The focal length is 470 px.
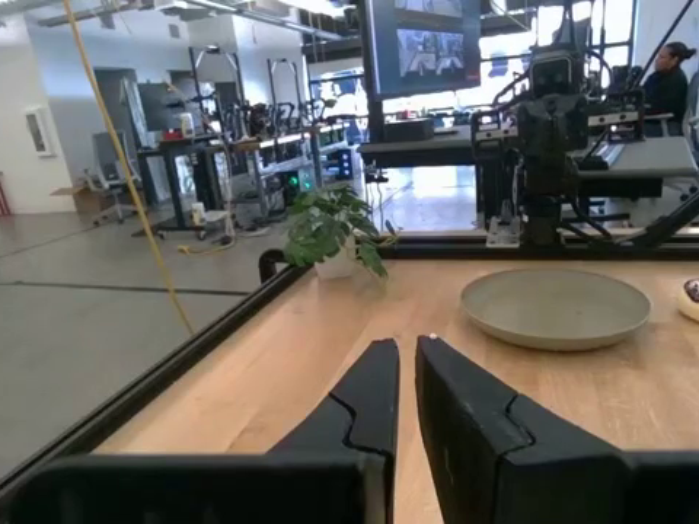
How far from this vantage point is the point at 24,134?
5.049 meters

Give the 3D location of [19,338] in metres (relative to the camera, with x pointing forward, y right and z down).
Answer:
(2.621, -1.835, 0.426)

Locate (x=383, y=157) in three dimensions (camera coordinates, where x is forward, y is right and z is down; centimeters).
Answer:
(123.7, 9.0, -27.2)

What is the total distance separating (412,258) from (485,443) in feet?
2.324

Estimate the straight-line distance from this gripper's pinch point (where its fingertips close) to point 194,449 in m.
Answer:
0.337

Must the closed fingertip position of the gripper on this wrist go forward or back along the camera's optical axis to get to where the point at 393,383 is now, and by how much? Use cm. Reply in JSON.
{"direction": "back", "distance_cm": 2.8}

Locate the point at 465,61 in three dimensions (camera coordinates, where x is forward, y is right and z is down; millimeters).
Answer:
(1534, 378, -653)

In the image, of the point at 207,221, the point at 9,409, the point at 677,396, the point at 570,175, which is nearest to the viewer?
the point at 677,396

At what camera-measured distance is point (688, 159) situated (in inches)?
39.45

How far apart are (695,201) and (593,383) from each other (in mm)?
388

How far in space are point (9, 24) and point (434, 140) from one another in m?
5.405

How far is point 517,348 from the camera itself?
468 millimetres

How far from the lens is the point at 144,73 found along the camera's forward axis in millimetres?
4818

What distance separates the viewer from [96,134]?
5.307 metres

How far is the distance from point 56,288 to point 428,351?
3893mm

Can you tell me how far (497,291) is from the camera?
0.581 metres

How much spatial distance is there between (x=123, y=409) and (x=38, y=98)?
18.737 ft

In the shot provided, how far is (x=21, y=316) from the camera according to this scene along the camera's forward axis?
2.926 meters

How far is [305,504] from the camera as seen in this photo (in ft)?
0.115

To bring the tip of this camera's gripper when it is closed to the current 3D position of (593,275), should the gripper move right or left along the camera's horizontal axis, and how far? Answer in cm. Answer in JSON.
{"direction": "right", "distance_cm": 28.7}

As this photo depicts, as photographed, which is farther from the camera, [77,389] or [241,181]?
[241,181]

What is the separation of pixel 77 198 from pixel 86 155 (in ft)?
1.652

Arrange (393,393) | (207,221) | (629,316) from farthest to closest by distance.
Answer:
1. (207,221)
2. (629,316)
3. (393,393)

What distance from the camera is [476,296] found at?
0.565 metres

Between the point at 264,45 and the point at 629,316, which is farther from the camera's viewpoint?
the point at 264,45

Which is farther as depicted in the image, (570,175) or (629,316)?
(570,175)

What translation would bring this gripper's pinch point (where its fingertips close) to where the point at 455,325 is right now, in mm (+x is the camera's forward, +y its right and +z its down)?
(421, 108, 51)
